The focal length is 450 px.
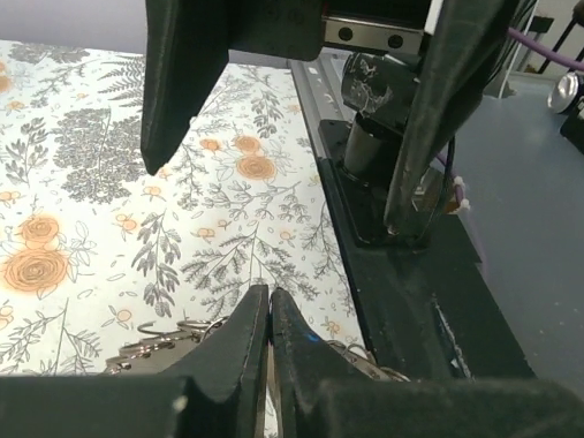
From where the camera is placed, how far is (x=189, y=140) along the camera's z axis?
46.7cm

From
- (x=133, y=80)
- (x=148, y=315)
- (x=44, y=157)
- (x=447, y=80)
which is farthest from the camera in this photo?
(x=133, y=80)

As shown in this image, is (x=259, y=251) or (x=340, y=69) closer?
(x=259, y=251)

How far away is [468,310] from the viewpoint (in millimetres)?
363

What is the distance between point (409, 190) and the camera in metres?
0.130

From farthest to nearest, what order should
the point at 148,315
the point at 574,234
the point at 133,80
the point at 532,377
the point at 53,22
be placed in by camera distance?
the point at 53,22, the point at 133,80, the point at 574,234, the point at 532,377, the point at 148,315

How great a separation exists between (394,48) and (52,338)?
0.850 feet

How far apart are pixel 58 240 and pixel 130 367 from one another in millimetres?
127

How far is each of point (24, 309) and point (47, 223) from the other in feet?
0.275

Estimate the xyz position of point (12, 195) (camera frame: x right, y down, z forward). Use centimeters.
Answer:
(-23.2, -2.0, 36.4)

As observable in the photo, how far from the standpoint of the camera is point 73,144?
42.7 centimetres

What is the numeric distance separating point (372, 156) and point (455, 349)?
18.6 cm

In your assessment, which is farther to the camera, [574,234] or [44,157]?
[574,234]

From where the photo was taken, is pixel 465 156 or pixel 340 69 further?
pixel 340 69

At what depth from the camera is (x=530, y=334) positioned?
1.172 feet

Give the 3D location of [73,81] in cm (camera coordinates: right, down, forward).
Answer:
(-25.0, -15.7, 51.2)

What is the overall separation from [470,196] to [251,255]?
10.15 inches

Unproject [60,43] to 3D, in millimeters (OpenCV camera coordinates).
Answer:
(-305, -231, 590)

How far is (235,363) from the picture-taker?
0.269ft

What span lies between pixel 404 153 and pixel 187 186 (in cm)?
31.1

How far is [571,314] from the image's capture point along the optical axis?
383 mm

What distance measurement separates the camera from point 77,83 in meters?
0.509

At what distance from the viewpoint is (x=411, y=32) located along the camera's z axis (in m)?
0.181
